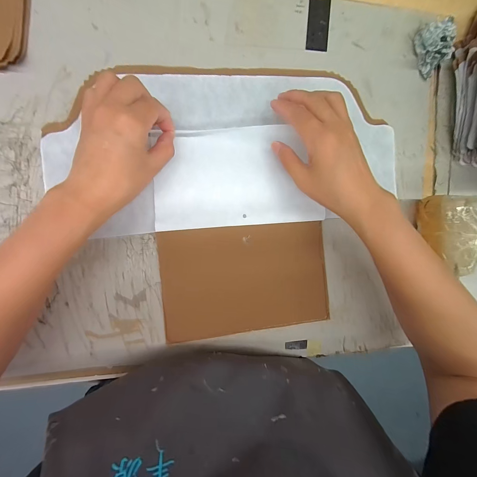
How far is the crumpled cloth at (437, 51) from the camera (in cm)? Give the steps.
Edge pixels: (427, 23), (427, 79)
Actual size ≈ 7.3 cm
Apparent size = 79 - 23 = 56 px
Focal length ≈ 240 px
Distance from the camera = focal length · actual size / apparent size = 240 · 7.3 / 56 = 31.3 cm
